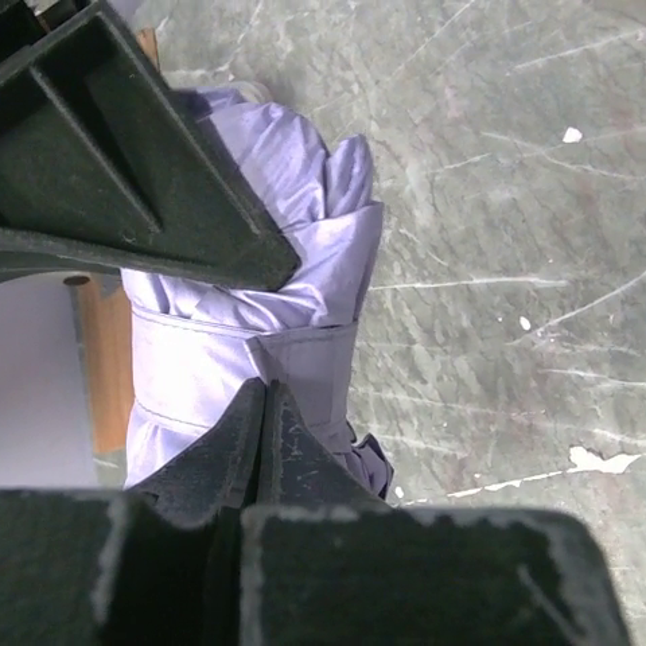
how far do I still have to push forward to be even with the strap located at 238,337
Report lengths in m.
approximately 0.016 m
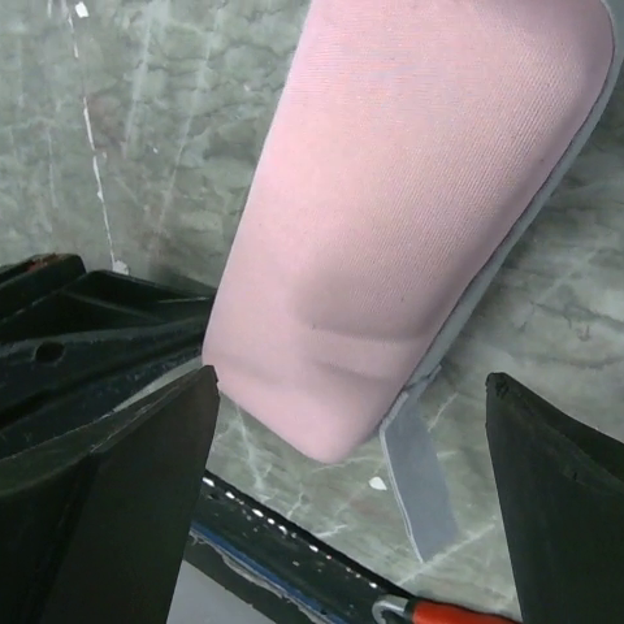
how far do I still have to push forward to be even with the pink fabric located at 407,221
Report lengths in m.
approximately 0.022 m
